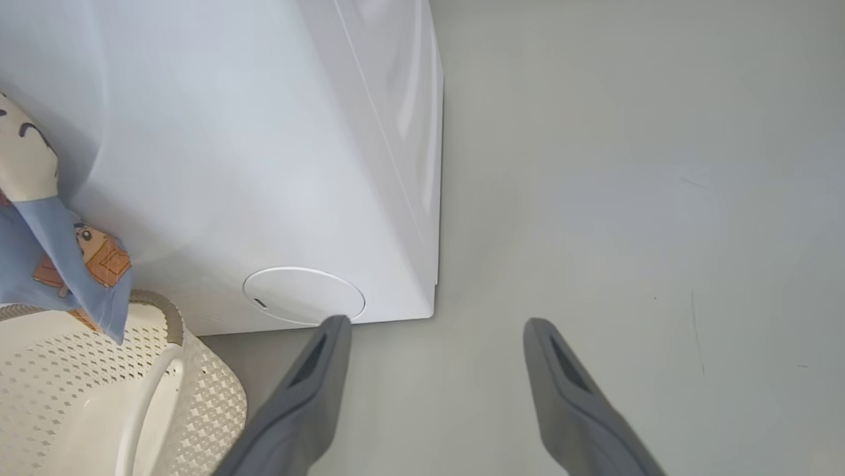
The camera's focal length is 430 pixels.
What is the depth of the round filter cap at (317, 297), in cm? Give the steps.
Physical size: about 10.6 cm
Edges: (243, 285), (364, 306)
Size in the image = sqrt((364 - 243)^2 + (306 - 285)^2) = 123 px
Depth = focal length * physical size / size in the image = 430 * 10.6 / 123 = 37.1 cm
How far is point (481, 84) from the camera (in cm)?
62.3
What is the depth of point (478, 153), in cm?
54.9
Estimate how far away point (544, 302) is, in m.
0.422
